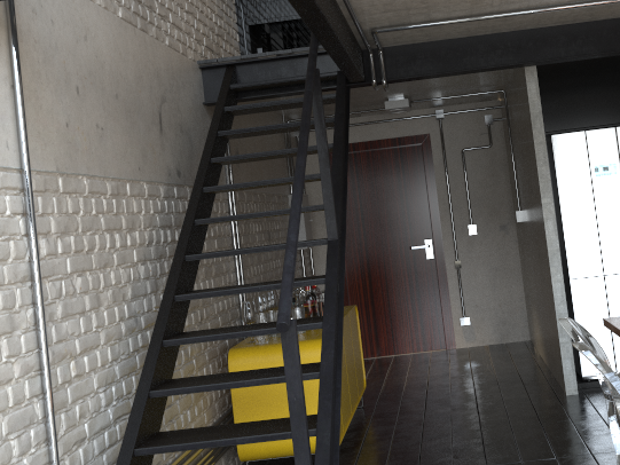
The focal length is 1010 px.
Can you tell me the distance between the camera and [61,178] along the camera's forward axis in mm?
3950

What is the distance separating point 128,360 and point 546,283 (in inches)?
160

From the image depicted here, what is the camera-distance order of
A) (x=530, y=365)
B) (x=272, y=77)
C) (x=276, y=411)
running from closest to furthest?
(x=276, y=411) < (x=272, y=77) < (x=530, y=365)

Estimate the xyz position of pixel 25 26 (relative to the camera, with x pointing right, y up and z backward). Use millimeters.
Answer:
(-1027, 749, -3741)

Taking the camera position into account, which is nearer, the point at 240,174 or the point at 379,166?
the point at 240,174

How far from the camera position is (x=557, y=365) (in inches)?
299

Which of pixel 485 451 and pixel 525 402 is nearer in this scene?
pixel 485 451

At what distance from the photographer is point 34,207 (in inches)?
145

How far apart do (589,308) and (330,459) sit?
4.07m

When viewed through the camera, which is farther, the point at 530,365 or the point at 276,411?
the point at 530,365

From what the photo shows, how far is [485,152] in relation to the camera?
10281mm

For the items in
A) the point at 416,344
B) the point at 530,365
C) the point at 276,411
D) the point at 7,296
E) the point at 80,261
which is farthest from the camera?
the point at 416,344

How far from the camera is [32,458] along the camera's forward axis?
11.4 ft

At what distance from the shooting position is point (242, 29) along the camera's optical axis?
310 inches

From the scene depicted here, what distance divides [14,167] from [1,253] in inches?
12.8

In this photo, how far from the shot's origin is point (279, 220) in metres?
8.84

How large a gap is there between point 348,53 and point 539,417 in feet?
9.41

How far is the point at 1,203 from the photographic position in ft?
11.2

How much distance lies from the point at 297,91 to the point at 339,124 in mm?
875

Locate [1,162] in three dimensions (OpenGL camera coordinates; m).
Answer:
(-1.01, 0.24, -3.43)

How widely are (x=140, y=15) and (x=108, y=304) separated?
1.69 m

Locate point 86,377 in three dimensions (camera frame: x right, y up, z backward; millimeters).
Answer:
(-848, -549, -4031)

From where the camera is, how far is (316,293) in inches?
261
